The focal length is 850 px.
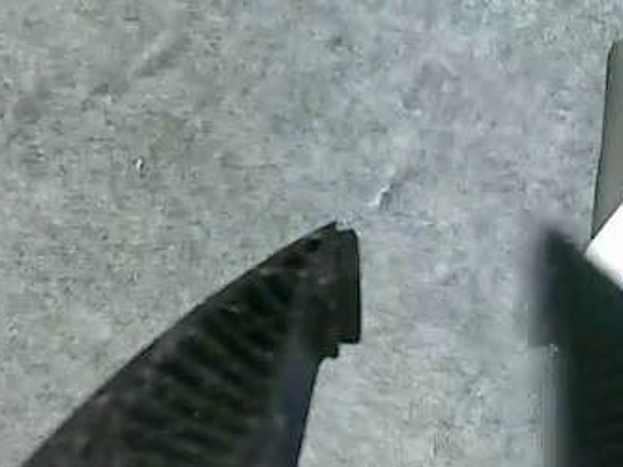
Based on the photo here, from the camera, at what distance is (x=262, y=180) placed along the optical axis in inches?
10.61

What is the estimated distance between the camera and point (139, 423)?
0.319 ft

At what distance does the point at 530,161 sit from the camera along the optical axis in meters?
0.265

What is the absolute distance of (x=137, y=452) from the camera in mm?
93

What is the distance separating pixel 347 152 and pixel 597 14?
90mm

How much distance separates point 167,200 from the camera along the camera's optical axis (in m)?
0.272

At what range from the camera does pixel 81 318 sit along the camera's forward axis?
11.14 inches

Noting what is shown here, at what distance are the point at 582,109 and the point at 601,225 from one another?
38mm

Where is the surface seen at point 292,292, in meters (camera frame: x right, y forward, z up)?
(-0.003, 0.122, -0.008)

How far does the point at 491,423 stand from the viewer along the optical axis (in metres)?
0.285

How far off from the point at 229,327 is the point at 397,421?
0.184 m

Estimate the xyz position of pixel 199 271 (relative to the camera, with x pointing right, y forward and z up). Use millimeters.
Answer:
(-35, 278, -12)

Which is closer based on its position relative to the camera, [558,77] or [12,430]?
[558,77]

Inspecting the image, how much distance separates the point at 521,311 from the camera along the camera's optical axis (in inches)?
10.85

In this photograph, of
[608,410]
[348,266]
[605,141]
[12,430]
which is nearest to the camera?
[608,410]

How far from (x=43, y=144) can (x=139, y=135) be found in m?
0.029

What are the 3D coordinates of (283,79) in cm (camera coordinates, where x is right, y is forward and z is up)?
(-0.9, 26.2, 4.8)

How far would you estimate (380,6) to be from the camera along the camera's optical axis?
25.6cm

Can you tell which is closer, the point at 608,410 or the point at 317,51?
the point at 608,410

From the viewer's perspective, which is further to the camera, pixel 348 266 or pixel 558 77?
pixel 558 77

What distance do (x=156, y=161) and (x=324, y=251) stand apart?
0.486 ft

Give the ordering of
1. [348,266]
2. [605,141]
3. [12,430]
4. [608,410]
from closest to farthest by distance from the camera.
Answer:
[608,410] < [348,266] < [605,141] < [12,430]

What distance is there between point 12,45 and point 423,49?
0.124 m
